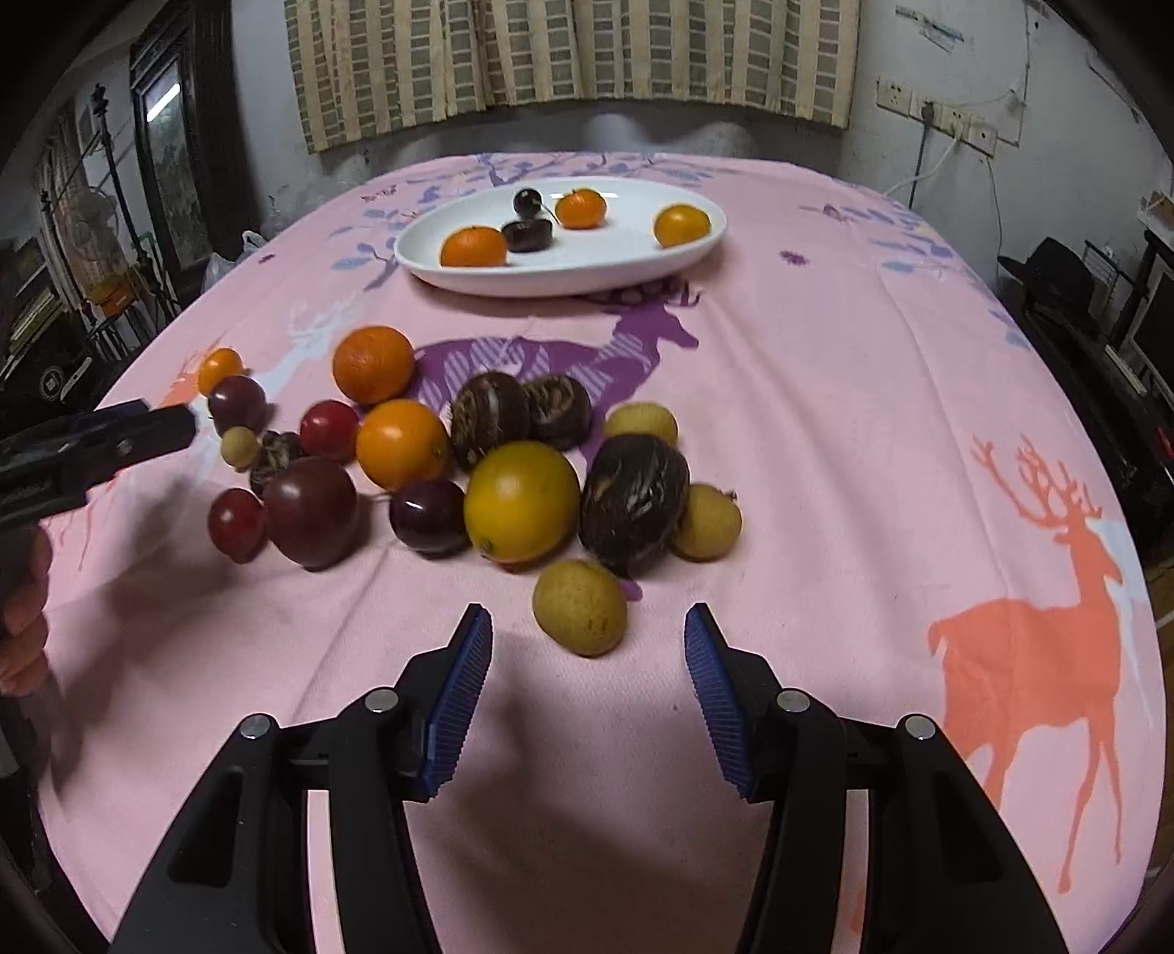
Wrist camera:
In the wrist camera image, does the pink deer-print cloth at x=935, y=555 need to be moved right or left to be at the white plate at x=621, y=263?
Left.
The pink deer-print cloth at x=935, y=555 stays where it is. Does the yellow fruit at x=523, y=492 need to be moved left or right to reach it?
Right.
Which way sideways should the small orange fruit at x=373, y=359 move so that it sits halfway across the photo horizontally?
Right.
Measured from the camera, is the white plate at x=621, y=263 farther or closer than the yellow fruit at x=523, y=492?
Farther.
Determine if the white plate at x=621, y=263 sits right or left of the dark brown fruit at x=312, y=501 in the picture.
Right.
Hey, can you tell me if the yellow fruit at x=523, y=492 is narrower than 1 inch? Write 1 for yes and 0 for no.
0
